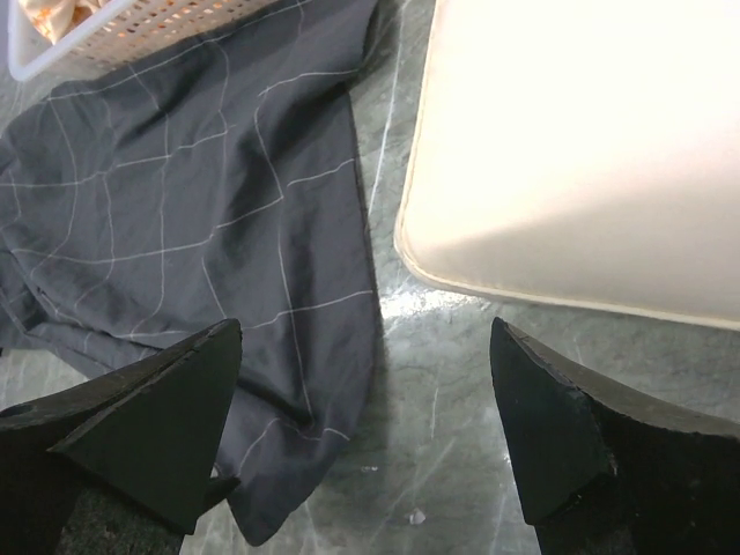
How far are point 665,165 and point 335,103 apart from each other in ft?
0.819

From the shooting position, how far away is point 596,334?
238mm

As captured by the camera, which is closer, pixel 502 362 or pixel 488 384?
pixel 502 362

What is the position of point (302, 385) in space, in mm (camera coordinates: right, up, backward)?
(-57, -81, -334)

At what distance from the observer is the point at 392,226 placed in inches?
12.18

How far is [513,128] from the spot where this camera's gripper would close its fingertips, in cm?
10.8

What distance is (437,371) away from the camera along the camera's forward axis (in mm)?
281

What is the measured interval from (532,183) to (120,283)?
0.446m

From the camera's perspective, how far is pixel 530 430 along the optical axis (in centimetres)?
10.8

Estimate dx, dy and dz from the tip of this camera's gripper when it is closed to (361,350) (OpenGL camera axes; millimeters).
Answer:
(-7, -33, -162)

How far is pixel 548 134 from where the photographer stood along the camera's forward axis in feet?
0.588

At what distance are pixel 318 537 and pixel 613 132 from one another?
307 millimetres

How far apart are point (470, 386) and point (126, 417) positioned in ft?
0.707

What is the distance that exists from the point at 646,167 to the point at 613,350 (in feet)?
0.362

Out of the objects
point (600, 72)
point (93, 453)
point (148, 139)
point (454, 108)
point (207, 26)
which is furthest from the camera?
point (148, 139)

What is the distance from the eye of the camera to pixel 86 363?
1.440 feet

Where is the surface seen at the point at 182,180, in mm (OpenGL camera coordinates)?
(-191, 91, -438)

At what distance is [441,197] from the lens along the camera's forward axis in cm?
21.4

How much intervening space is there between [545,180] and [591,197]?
1.9 cm

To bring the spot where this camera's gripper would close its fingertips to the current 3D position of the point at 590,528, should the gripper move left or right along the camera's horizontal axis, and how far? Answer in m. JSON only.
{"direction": "right", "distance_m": 0.042}

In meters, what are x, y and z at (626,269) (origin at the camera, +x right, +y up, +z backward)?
(0.093, 0.002, -0.171)

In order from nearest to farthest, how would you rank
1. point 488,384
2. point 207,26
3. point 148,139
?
point 488,384, point 207,26, point 148,139

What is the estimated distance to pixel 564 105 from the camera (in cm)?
17.6

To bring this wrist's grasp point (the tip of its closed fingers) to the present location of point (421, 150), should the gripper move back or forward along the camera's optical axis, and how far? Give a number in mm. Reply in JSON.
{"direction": "forward", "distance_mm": 78}

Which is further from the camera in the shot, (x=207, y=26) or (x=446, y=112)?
(x=207, y=26)

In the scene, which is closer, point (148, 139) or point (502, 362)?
point (502, 362)

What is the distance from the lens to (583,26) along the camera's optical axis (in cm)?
17.6
